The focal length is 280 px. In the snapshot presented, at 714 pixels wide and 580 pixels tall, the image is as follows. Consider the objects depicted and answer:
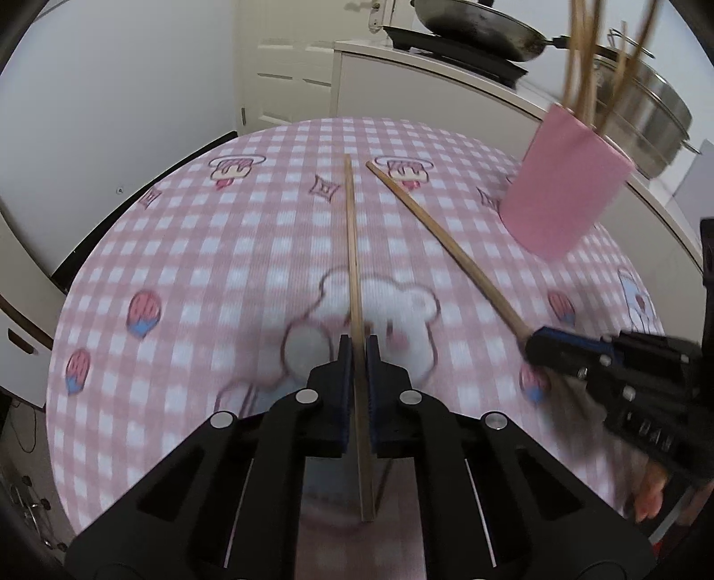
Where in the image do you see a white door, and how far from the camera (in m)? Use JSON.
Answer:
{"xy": [285, 80], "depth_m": 1.015}

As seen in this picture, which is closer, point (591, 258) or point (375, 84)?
point (591, 258)

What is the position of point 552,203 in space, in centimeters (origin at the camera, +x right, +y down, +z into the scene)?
(13.6, -5.1, 15.5)

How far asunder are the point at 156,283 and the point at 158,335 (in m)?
0.036

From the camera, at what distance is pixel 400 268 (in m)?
0.164

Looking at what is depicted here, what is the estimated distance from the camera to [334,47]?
1.291 feet

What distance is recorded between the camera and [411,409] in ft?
0.235

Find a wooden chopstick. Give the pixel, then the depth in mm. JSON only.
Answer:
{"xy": [352, 249], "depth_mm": 167}

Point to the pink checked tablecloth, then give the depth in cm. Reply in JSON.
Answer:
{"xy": [201, 277], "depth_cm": 14.3}

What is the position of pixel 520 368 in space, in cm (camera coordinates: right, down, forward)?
(9.2, 5.3, 13.2)

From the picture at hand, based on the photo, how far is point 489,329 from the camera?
145 mm

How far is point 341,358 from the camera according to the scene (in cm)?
10.0

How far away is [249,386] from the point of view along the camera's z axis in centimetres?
11.3

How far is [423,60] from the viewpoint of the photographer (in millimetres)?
345

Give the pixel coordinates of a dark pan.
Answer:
[477, 29]

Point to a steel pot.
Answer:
(646, 120)

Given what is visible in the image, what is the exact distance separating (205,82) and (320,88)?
0.665 m

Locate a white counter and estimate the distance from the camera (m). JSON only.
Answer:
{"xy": [446, 75], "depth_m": 0.347}

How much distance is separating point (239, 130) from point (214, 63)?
484 millimetres

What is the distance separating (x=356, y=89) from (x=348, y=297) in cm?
47.5

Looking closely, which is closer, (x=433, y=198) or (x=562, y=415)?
(x=562, y=415)

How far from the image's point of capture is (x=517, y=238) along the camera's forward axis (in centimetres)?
19.3

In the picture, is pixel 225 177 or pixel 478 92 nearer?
pixel 225 177
